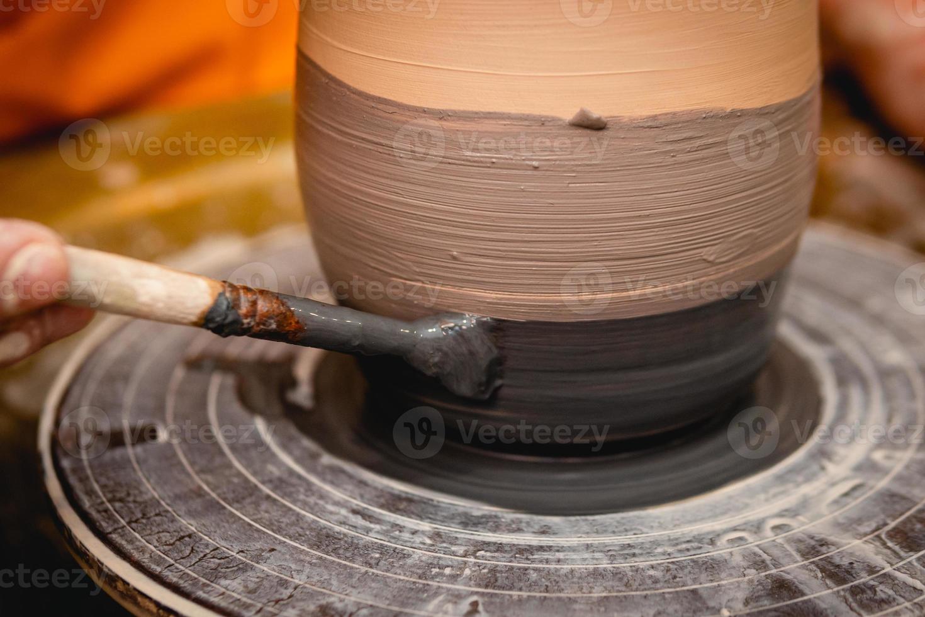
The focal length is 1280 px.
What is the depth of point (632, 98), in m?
0.335
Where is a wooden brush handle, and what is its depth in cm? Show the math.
Location: (139, 289)
Edge pixels: (70, 274), (211, 303)
Size in the image = √((211 - 70)² + (303 - 274)²) = 144 px
True size ≈ 3.8 cm
Depth = focal length · true size / size in the image = 1280 · 3.8 / 144 = 33.8 cm
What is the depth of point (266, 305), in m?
0.351
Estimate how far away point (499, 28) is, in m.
0.331
